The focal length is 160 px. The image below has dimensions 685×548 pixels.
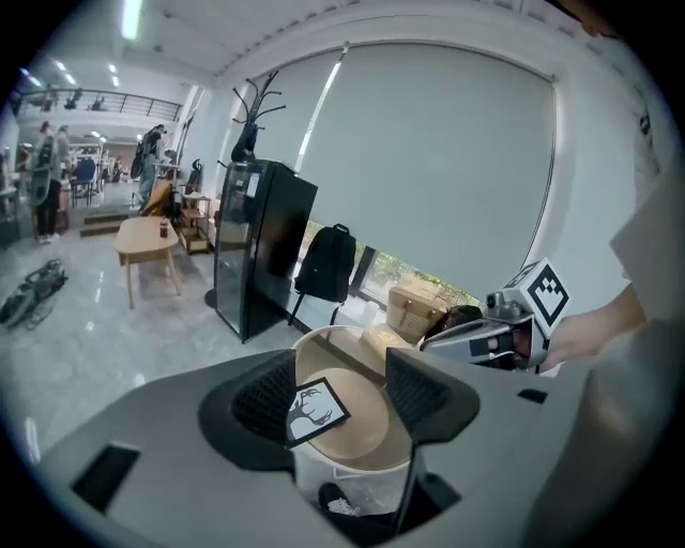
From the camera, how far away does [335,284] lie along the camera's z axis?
105.3 centimetres

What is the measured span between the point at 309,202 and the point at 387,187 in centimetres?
52.1

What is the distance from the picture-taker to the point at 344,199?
1.14 m

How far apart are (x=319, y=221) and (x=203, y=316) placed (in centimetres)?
118.5

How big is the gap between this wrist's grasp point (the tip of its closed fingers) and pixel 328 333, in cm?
69.5

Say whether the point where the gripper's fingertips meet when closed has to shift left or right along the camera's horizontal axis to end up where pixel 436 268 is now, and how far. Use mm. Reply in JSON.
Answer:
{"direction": "right", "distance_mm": 581}

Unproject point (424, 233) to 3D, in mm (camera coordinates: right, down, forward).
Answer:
(514, -235, 936)

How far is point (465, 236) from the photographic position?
0.83 metres

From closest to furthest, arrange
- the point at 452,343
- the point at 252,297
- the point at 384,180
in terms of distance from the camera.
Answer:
the point at 452,343, the point at 252,297, the point at 384,180

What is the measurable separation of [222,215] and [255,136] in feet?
1.93

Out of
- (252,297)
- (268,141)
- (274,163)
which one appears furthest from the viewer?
(268,141)

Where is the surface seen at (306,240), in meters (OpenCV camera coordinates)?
(-0.300, -0.268, 1.359)

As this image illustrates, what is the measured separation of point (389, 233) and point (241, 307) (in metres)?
1.04

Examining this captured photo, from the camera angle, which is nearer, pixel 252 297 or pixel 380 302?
pixel 252 297

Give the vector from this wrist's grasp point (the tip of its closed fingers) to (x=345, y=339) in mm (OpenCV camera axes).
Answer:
(9, 292, 675)

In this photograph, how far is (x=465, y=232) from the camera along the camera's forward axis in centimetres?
82.4

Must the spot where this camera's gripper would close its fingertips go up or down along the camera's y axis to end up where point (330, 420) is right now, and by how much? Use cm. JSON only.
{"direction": "down", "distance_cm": 37.2}

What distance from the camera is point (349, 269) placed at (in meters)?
1.10

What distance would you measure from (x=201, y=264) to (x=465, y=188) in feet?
8.32

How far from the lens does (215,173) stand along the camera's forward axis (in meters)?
1.87

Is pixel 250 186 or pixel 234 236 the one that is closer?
pixel 250 186

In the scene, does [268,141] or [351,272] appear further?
[268,141]

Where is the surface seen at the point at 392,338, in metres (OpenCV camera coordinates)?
(0.247, 0.330, 0.744)

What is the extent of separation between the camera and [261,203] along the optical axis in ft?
2.23

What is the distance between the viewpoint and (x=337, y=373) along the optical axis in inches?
30.94

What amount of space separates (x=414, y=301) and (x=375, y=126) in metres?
1.24

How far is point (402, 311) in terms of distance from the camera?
0.89m
